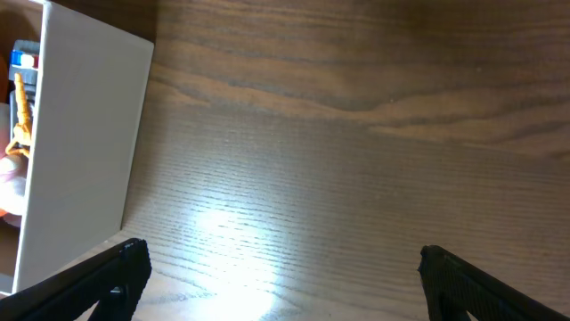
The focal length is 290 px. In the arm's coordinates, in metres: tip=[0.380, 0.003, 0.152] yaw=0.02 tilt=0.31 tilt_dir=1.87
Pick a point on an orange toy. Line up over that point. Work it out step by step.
Orange toy: pixel (22, 128)
Going straight down, the gripper lands at: (299, 173)
Gap right in the image ≈ -0.196 m
Gap up in the image ≈ 0.042 m
Image right, in the arm's axes = (cos(yaw), sin(yaw)) = (cos(0.02), sin(0.02)) = (1.000, 0.020)
Image up, in the arm's axes = (-sin(yaw), cos(yaw)) = (-0.020, 1.000)
Move = gap right * image right + gap up * image up = -0.196 * (1.000, 0.020) + 0.042 * (-0.020, 1.000) = (-0.197, 0.038) m
Target = tip + move = (0.380, 0.003) + (-0.197, 0.038) = (0.183, 0.041) m
Distance to move = sqrt((-0.197)^2 + 0.038^2) = 0.201 m
Lined up already (within 0.02 m)? 0.201 >= 0.02, so no
